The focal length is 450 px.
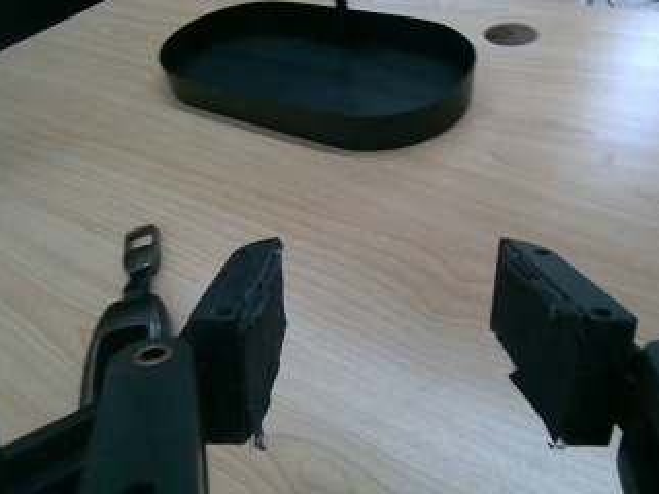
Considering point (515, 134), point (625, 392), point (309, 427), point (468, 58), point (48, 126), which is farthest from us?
point (48, 126)

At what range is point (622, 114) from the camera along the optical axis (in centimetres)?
31.4

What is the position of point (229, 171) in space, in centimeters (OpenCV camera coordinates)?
(-7.3, -5.5, 33.2)

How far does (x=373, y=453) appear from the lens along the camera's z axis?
190mm

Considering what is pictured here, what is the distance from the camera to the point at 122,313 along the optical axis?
0.24 m

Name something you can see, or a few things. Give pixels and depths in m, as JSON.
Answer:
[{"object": "fob", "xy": [128, 318], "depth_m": 0.234}]

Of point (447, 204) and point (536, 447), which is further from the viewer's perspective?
point (447, 204)

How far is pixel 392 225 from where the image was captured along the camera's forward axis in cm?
27.4

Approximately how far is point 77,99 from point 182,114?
0.13 m

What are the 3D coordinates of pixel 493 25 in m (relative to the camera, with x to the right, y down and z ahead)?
(0.161, -0.217, 0.429)

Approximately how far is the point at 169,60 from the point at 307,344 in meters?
0.34

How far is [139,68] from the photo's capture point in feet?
1.54

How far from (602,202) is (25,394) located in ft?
1.11

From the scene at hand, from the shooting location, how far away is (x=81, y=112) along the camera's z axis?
0.43 meters

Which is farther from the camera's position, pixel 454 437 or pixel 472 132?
pixel 472 132

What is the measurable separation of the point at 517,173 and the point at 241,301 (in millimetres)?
261

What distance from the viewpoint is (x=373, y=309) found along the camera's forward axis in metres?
0.24

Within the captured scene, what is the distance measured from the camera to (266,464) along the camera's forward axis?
7.63 inches
